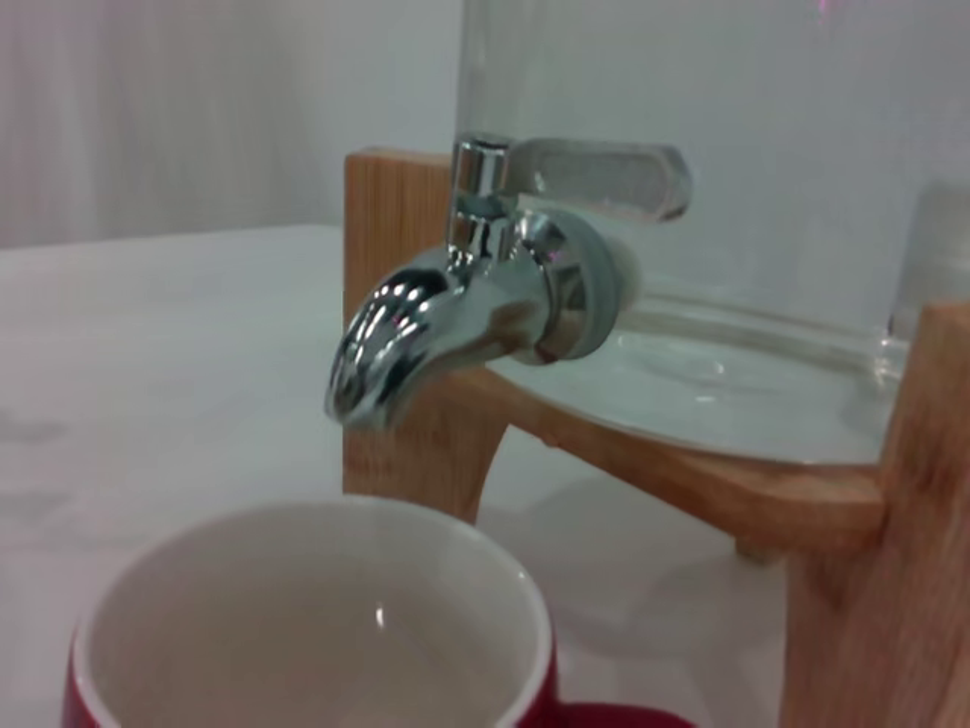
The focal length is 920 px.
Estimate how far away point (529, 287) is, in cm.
18.3
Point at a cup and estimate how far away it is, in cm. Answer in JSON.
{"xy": [341, 613], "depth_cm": 19.5}
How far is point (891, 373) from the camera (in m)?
0.187
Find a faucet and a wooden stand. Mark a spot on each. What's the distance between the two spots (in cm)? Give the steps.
Faucet: at (523, 281), depth ≈ 18.2 cm
Wooden stand: at (873, 539), depth ≈ 18.7 cm
Gap in the image plane ≈ 8.8 cm
Depth gap = 18.7 - 18.2 = 0.5 cm
Straight-line distance = √(gap in the image plane² + depth gap²) = √(8.8² + 0.5²) = 8.8 cm
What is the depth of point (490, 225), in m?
0.176
